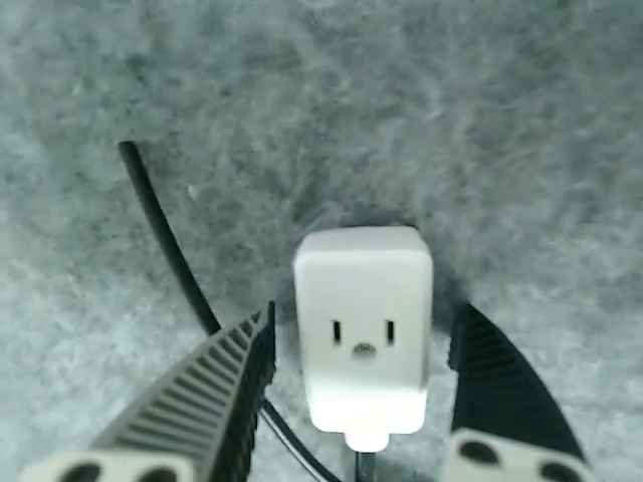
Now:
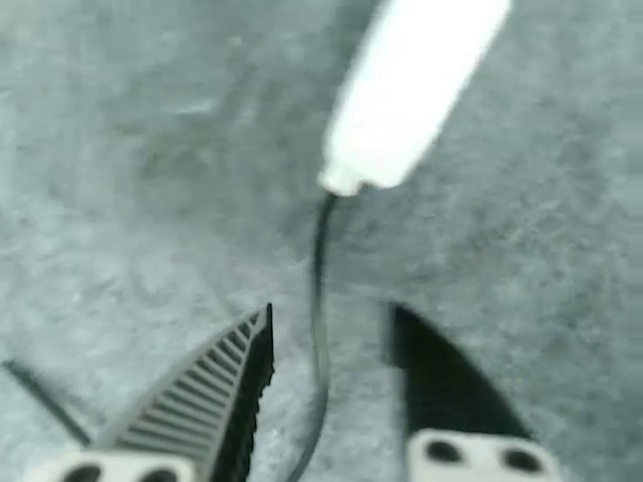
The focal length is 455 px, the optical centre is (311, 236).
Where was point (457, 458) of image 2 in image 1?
on the gripper
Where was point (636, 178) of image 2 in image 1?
out of view
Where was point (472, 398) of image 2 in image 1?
on the gripper
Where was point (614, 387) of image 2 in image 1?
out of view
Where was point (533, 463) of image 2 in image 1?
on the gripper
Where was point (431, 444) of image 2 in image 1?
on the gripper
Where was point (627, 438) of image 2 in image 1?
out of view
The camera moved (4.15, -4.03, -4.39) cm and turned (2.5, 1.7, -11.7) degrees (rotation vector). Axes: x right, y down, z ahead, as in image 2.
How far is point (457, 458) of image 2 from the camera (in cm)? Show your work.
Match in image 1: it moves with the camera, so can't triangulate
Depth by eye: about 7.2 cm
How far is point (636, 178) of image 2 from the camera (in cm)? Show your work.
Match in image 1: out of view, so can't triangulate
Depth by eye: about 11.5 cm
